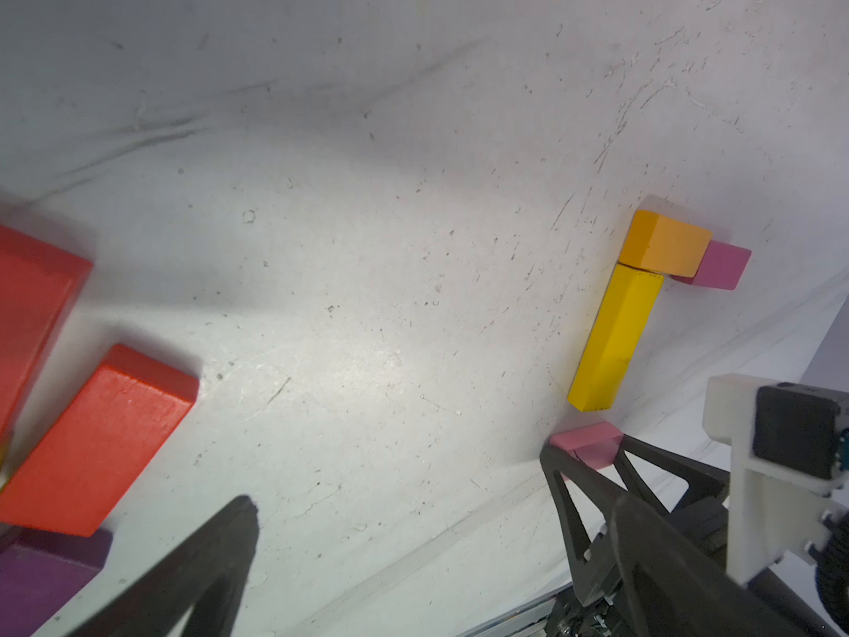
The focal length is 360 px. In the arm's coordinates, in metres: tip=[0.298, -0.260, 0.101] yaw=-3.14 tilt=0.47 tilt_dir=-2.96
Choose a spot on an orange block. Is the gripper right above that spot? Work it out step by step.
Orange block: at (134, 401)
Where the gripper would land: (357, 367)
Offset right in the image: about -0.076 m
Offset up in the image: about 0.015 m (measured in the arm's xy plane; from this camera angle, the point appears below the landing spot)
Image right, in the arm's axes = (cos(yaw), sin(yaw)) = (cos(-3.14), sin(-3.14)) = (-1.000, -0.002)
Image up, in the arm's axes = (-sin(yaw), cos(yaw)) = (0.002, -1.000)
Move = offset right * image right + offset up * image up = -0.076 * (-1.000, -0.002) + 0.015 * (0.002, -1.000) = (0.076, -0.015) m
Target = tip + move = (0.298, -0.260) + (0.076, -0.015) = (0.374, -0.275) m
Distance to move = sqrt(0.076^2 + (-0.015)^2) = 0.077 m
Lined up (within 0.02 m)? 0.077 >= 0.02, so no
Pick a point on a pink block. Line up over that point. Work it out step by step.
Pink block: at (721, 268)
Where the gripper would land: (357, 367)
Offset right in the image: about 0.249 m
Offset up in the image: about 0.017 m
Image right, in the arm's axes = (cos(yaw), sin(yaw)) = (cos(-3.14), sin(-3.14)) = (-1.000, -0.002)
Image up, in the arm's axes = (-sin(yaw), cos(yaw)) = (0.002, -1.000)
Move = offset right * image right + offset up * image up = 0.249 * (-1.000, -0.002) + 0.017 * (0.002, -1.000) = (-0.249, -0.017) m
Target = tip + move = (0.298, -0.260) + (-0.249, -0.017) = (0.049, -0.277) m
Distance to move = sqrt((-0.249)^2 + (-0.017)^2) = 0.250 m
Lined up to begin with (within 0.02 m)? 0.250 >= 0.02, so no
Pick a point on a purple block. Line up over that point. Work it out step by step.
Purple block: at (28, 571)
Where the gripper would land: (357, 367)
Offset right in the image: about -0.119 m
Offset up in the image: about -0.038 m
Image right, in the arm's axes = (cos(yaw), sin(yaw)) = (cos(-3.14), sin(-3.14)) = (-1.000, -0.002)
Image up, in the arm's axes = (-sin(yaw), cos(yaw)) = (0.002, -1.000)
Move = offset right * image right + offset up * image up = -0.119 * (-1.000, -0.002) + (-0.038) * (0.002, -1.000) = (0.119, 0.038) m
Target = tip + move = (0.298, -0.260) + (0.119, 0.038) = (0.417, -0.222) m
Distance to move = sqrt(0.119^2 + 0.038^2) = 0.125 m
Lined up to begin with (within 0.02 m)? 0.125 >= 0.02, so no
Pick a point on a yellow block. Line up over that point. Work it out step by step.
Yellow block: at (633, 290)
Where the gripper would land: (357, 367)
Offset right in the image: about 0.160 m
Offset up in the image: about 0.016 m
Image right, in the arm's axes = (cos(yaw), sin(yaw)) = (cos(-3.14), sin(-3.14)) = (-1.000, -0.002)
Image up, in the arm's axes = (-sin(yaw), cos(yaw)) = (0.002, -1.000)
Move = offset right * image right + offset up * image up = 0.160 * (-1.000, -0.002) + 0.016 * (0.002, -1.000) = (-0.160, -0.016) m
Target = tip + move = (0.298, -0.260) + (-0.160, -0.016) = (0.138, -0.276) m
Distance to move = sqrt((-0.160)^2 + (-0.016)^2) = 0.161 m
Lined up to begin with (within 0.02 m)? 0.161 >= 0.02, so no
